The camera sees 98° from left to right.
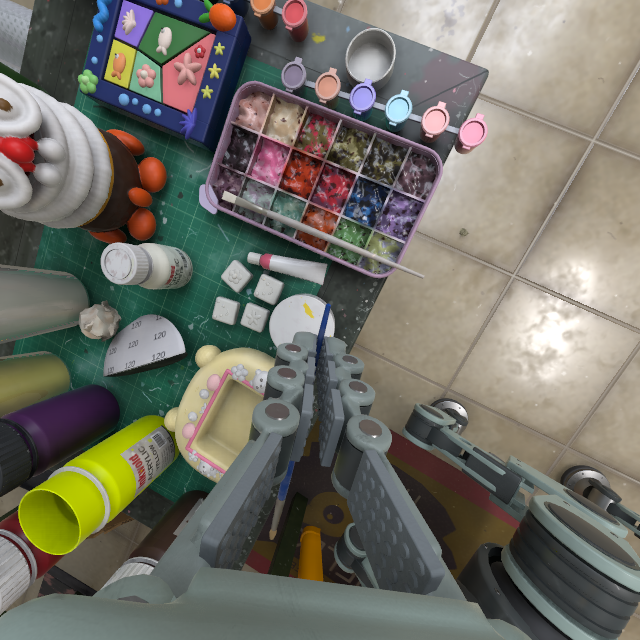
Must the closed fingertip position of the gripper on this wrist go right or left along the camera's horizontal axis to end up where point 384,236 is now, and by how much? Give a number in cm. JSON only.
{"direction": "right", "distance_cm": 5.7}

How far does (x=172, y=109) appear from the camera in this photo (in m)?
0.245

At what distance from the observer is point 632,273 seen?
1.927 ft

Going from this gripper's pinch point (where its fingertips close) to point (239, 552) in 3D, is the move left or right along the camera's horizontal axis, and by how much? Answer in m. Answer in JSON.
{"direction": "left", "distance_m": 0.017}

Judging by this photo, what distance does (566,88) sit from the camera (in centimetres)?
56.3

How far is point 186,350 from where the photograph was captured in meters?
0.298

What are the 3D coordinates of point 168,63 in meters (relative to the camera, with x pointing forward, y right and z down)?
(0.242, -0.132, -0.223)

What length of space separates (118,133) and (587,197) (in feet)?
2.679

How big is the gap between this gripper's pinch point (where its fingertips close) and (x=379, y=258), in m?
0.125

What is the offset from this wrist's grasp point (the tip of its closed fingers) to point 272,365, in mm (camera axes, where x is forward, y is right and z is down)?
(113, -43, 18)

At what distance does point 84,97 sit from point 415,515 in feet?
1.408

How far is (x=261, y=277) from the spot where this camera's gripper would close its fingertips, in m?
0.145

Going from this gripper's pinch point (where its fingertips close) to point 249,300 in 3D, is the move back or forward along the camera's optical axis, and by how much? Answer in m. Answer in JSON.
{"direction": "forward", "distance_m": 0.132}

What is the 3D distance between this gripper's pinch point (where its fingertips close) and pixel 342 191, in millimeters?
166

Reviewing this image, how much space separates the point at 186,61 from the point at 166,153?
77mm

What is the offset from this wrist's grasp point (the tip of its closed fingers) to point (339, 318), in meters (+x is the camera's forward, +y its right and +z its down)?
(0.123, 0.021, -0.026)

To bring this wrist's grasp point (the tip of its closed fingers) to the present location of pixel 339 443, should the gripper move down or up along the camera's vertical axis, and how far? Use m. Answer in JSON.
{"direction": "down", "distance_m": 0.022}

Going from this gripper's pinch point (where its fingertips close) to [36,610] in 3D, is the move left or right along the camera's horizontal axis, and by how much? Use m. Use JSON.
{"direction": "left", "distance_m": 0.028}

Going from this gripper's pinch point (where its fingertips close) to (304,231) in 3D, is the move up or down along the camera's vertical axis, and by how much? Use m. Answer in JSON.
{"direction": "up", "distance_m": 0.101}

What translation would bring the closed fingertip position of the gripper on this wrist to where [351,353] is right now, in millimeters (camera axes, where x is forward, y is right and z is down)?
(554, 81, 60)
